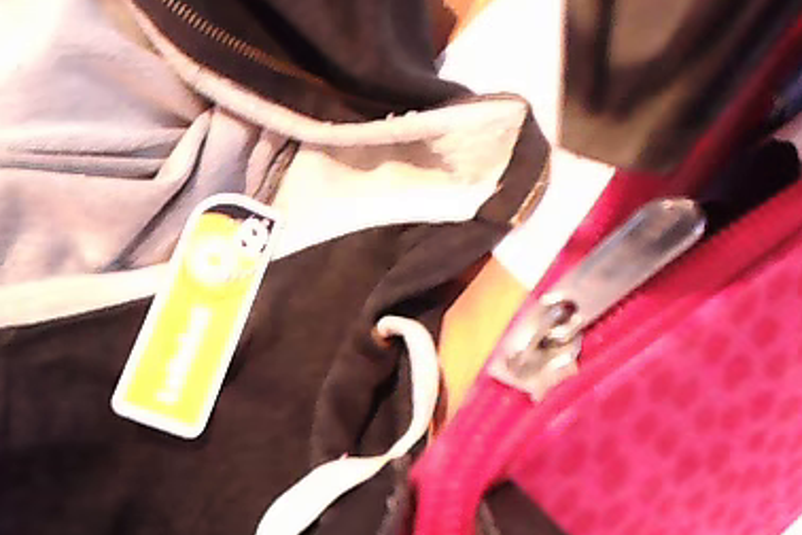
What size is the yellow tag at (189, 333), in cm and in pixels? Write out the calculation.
Real size ~ 10.1 cm
Opposite edges: (154, 426), (241, 198)
Size in pixels = sqrt((241 - 154)**2 + (426 - 198)**2) = 244 px
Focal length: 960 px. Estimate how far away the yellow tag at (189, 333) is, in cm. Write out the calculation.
Distance from the camera = focal length * real size / size in pixels = 960 * 10.1 / 244 = 39.7 cm
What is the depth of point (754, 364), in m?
0.138
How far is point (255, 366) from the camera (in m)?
0.386
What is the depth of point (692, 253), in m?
0.123
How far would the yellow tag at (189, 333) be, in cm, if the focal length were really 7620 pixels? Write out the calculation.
Distance from the camera = focal length * real size / size in pixels = 7620 * 10.1 / 244 = 315.4 cm
